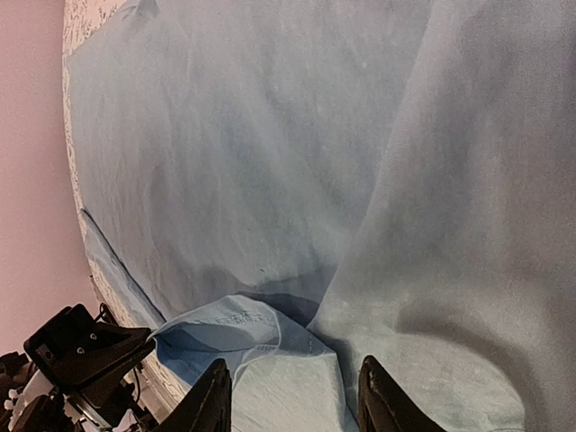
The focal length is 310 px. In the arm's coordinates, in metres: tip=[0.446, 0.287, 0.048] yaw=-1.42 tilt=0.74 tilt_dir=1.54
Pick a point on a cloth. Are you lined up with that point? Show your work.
Cloth: at (361, 159)
Where the gripper would land, going straight down: (355, 317)
Gap right in the picture ≈ -0.001 m
Gap up in the picture ≈ 0.064 m
Picture right, in the arm's axes = (cos(yaw), sin(yaw)) = (cos(-1.42), sin(-1.42)) = (0.150, -0.989)
Picture up, in the arm's axes = (-sin(yaw), cos(yaw)) = (0.989, 0.150)
Move = gap right × picture right + gap up × picture up = -0.001 × (0.150, -0.989) + 0.064 × (0.989, 0.150) = (0.063, 0.011) m
New position = tip + move = (0.446, 0.287) + (0.063, 0.011) = (0.509, 0.298) m
Distance to move = √(0.063² + 0.011²) = 0.064 m
Lined up (within 0.02 m)? 0.064 ≥ 0.02, so no
